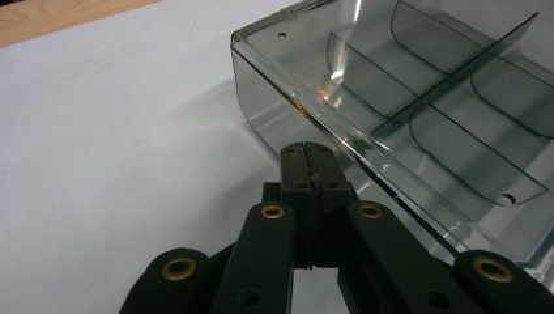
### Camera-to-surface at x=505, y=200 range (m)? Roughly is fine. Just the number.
0.13

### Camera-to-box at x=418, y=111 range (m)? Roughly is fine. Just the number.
0.16

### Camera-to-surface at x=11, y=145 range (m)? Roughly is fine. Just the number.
0.14

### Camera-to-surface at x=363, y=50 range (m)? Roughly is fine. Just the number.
0.19

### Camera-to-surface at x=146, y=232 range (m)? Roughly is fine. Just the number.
0.12

